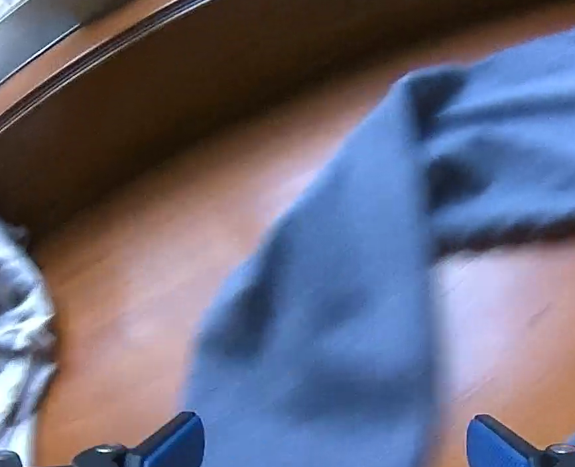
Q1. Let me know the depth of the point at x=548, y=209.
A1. Somewhere near 7.9 inches.

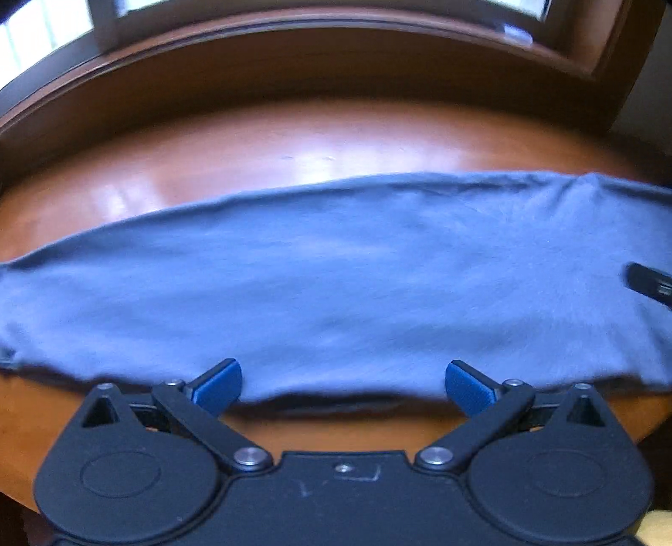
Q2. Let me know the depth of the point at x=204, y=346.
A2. Somewhere near 6.4 inches.

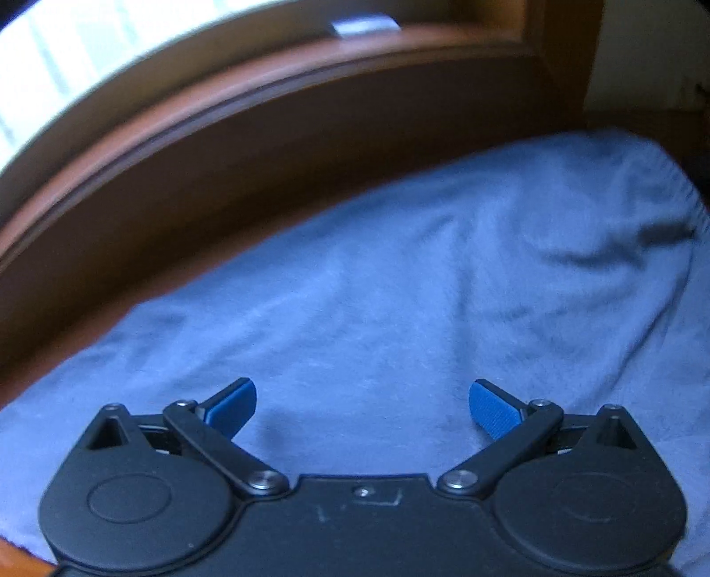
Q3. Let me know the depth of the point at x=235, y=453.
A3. Somewhere near 2.7 inches.

